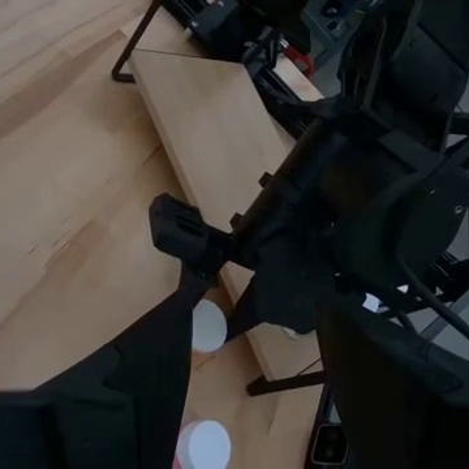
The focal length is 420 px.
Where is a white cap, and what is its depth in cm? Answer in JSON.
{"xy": [209, 318], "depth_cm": 37.2}
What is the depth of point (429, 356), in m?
0.07
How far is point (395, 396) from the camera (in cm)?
6.8
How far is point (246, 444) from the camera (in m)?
0.42
